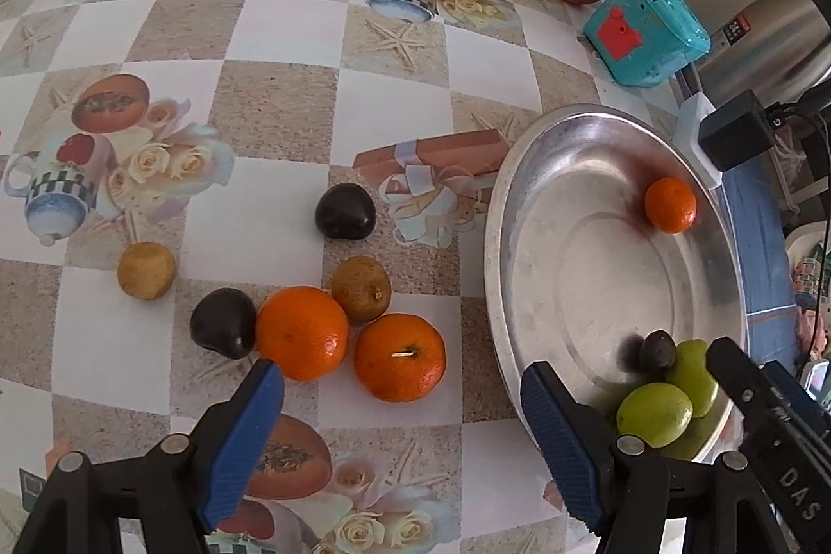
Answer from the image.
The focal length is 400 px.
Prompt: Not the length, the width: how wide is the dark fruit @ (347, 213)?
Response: 2.6 cm.

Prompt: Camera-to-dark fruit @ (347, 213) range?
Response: 16.5 cm.

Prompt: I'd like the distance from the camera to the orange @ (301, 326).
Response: 13.7 cm.

